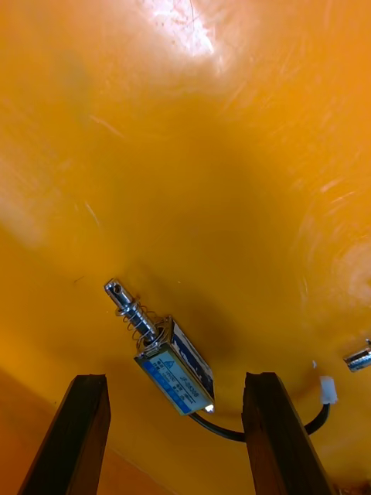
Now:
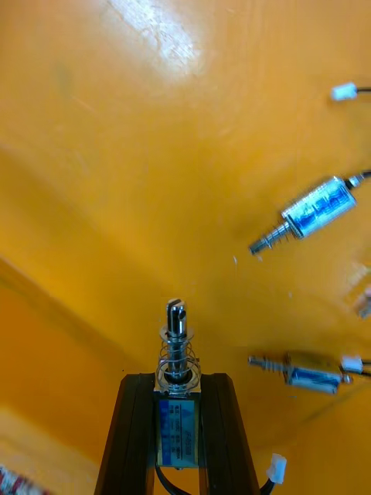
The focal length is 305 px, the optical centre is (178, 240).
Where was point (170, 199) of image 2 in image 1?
[230, 278]
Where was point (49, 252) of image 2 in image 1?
[38, 340]
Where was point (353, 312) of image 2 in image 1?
out of view
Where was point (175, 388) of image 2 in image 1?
moved
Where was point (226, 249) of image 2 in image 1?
[304, 350]
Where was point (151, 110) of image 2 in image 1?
[217, 142]
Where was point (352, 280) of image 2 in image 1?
out of view
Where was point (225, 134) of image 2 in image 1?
[331, 187]
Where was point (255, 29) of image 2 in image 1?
out of view
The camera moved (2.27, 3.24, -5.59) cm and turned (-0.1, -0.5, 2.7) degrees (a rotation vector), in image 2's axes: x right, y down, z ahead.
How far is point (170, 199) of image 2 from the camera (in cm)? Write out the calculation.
In image 1: (230, 278)
Lens distortion: small
Corrected for the turn = (230, 278) rotated by (0.1, 0.5, -2.7) degrees = (234, 275)
Disparity in y = 275 - 199 = 76 px
Pixels from centre = 275 - 240 = 35 px
Depth = (focal length * move down - pixels from centre * move ahead) / disparity = (305 * 3.24 - 35 * (-5.59)) / 76 = (988.2 - (-195.65)) / 76 = 1183.85 / 76 = 15.6 cm
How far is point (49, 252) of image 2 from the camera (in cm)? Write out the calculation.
In image 1: (38, 340)
Lens distortion: small
Corrected for the turn = (38, 340) rotated by (0.1, 0.5, -2.7) degrees = (46, 345)
Disparity in y = 345 - 252 = 93 px
Pixels from centre = 345 - 240 = 105 px
Depth = (focal length * move down - pixels from centre * move ahead) / disparity = (305 * 3.24 - 105 * (-5.59)) / 93 = (988.2 - (-586.95)) / 93 = 1575.15 / 93 = 16.9 cm
